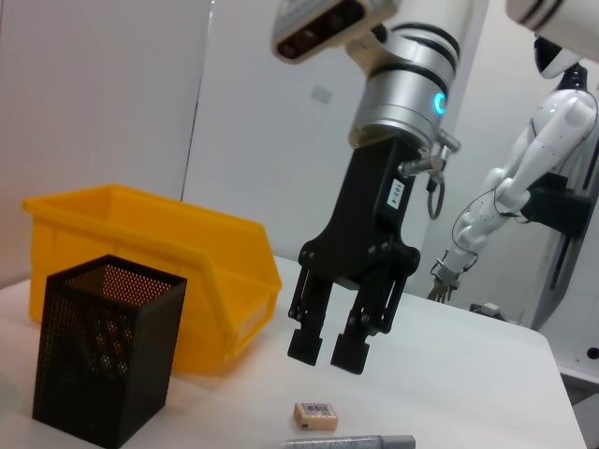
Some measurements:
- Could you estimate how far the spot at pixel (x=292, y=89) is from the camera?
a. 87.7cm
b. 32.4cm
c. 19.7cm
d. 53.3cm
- a.
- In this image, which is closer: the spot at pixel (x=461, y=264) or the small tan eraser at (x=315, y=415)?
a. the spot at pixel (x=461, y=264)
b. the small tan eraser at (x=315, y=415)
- b.
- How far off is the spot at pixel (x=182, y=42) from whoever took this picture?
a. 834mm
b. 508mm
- a.
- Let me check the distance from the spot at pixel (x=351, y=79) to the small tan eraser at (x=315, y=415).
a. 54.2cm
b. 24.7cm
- a.
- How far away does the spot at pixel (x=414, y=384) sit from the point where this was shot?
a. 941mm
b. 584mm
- b.
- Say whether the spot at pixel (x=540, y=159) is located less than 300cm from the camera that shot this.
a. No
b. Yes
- b.
